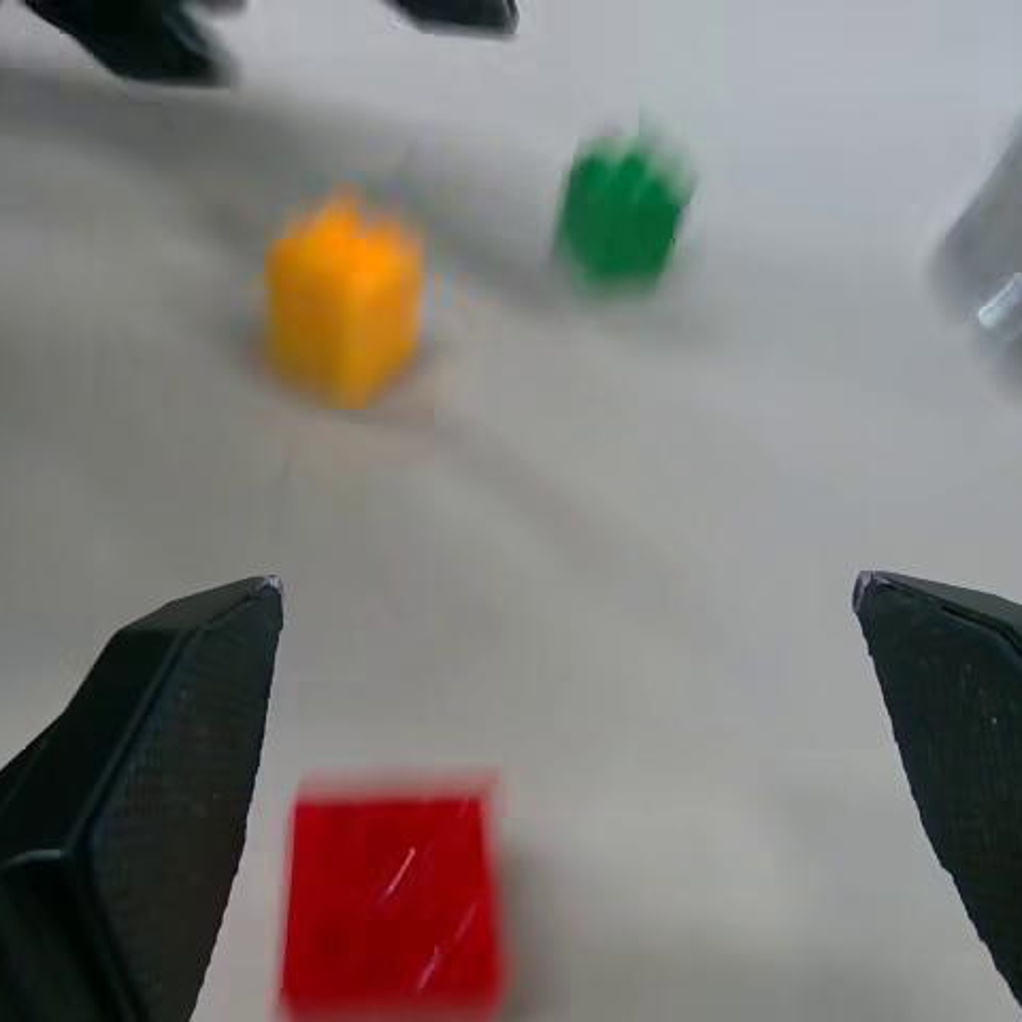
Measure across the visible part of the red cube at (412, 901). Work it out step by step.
Actual span ≈ 3.1 cm
Endpoints: (284, 906), (497, 898)
Span in the image = √((497 − 284)² + (906 − 898)²) = 213 px
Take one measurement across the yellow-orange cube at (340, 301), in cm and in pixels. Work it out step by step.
Actual span ≈ 4.3 cm
Endpoints: (265, 301), (422, 301)
Span in the image = 422 − 265 = 157 px
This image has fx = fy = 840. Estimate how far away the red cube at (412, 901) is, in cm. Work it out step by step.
Distance = focal length × actual span ÷ span in the image = 840 × 3.1 ÷ 213 = 12.2 cm
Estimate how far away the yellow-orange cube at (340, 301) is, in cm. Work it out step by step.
Distance = focal length × actual span ÷ span in the image = 840 × 4.3 ÷ 157 = 23.0 cm
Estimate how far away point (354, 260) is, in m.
0.214
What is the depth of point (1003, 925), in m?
0.073
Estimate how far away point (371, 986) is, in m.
0.115
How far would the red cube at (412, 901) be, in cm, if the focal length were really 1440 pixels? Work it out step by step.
Distance = focal length × actual span ÷ span in the image = 1440 × 3.1 ÷ 213 = 21.0 cm
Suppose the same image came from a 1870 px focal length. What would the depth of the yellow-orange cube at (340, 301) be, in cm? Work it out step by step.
Distance = focal length × actual span ÷ span in the image = 1870 × 4.3 ÷ 157 = 51.2 cm
